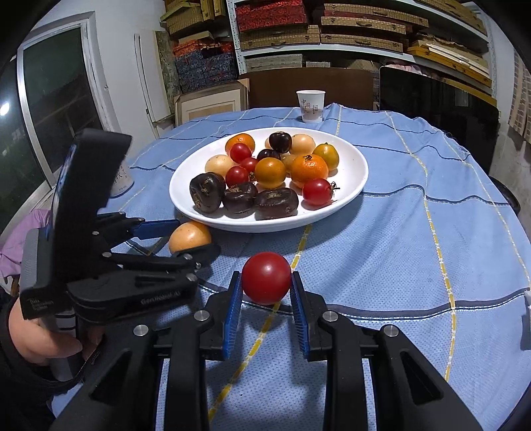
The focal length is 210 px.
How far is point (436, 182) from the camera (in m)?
0.229
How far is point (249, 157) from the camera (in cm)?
27.2
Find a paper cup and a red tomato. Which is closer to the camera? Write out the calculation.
Paper cup: pixel (310, 99), depth ≈ 41.8 cm
Red tomato: pixel (266, 274), depth ≈ 11.1 cm
Comparison: 11.1 < 41.8
Closer to the camera: red tomato
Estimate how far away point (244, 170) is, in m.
0.239
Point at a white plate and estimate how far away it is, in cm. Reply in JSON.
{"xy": [351, 175], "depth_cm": 23.2}
